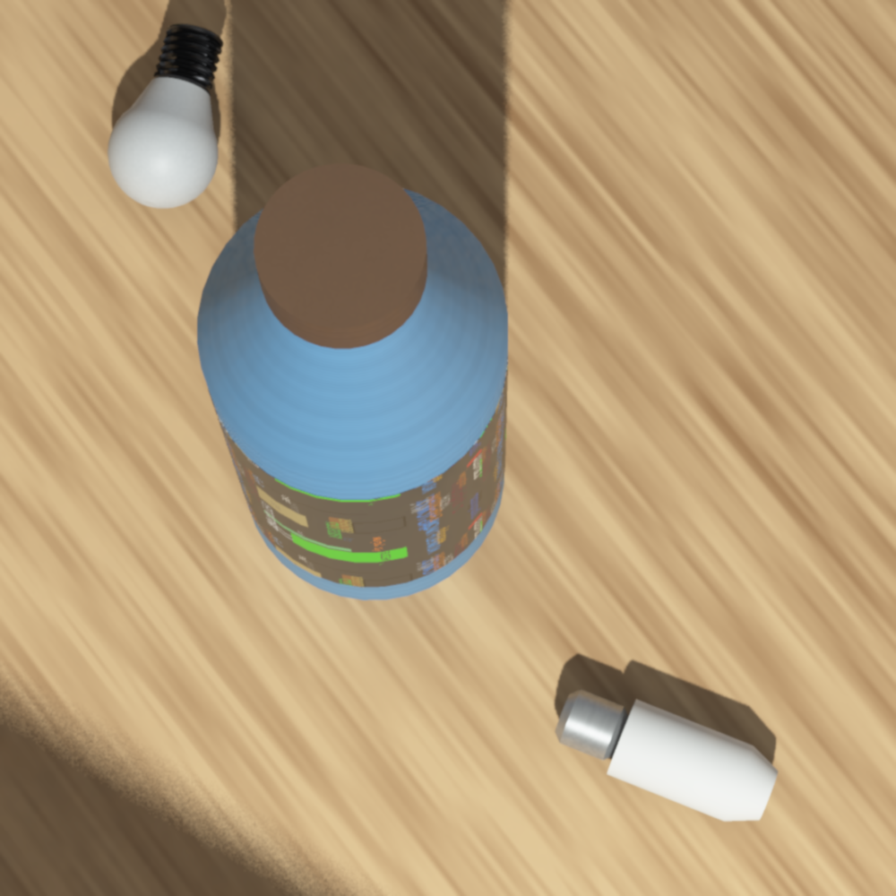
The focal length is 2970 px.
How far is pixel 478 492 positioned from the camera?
2.024 ft

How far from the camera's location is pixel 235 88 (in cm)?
69.9

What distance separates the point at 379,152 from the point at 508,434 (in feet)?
0.24

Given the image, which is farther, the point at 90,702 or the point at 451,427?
the point at 90,702

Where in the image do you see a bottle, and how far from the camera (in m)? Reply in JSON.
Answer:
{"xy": [360, 381], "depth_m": 0.536}

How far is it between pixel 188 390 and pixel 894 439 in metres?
0.16

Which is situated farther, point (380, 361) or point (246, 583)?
point (246, 583)

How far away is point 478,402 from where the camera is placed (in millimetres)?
557

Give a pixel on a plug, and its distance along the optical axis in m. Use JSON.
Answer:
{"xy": [670, 756], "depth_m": 0.641}

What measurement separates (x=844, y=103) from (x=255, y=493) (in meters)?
0.18

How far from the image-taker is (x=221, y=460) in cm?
67.7

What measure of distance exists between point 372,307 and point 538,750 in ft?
0.58

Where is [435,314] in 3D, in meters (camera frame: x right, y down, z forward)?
(-0.002, -0.024, 0.538)

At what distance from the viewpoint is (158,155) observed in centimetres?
66.9

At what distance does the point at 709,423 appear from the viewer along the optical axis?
0.68 meters

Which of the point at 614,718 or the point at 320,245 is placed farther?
the point at 614,718

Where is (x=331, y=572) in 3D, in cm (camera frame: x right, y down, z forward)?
(-2.5, 2.7, 64.4)

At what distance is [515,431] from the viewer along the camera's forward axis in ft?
2.22

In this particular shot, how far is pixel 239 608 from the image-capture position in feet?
2.19
